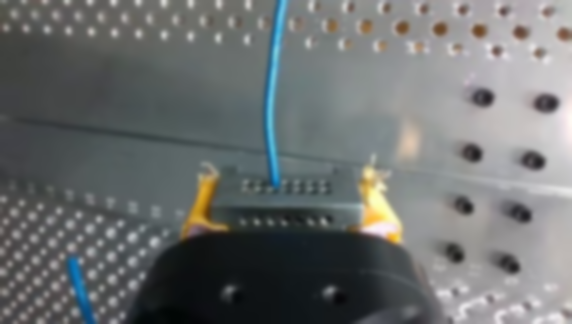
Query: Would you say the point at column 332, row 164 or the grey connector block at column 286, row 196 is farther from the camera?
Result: The point at column 332, row 164.
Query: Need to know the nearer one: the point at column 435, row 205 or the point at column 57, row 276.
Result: The point at column 435, row 205.
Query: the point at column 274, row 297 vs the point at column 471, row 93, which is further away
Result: The point at column 471, row 93.
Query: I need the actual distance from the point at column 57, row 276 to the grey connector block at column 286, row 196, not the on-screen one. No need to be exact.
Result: 316 mm.
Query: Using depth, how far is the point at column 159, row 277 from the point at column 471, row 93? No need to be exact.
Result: 200 mm.
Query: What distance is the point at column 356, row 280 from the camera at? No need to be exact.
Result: 75 mm.
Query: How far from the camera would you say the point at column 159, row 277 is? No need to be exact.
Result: 78 mm.
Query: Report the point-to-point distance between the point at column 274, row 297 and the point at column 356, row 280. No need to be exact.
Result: 16 mm.
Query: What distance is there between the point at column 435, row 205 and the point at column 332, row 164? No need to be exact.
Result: 65 mm.
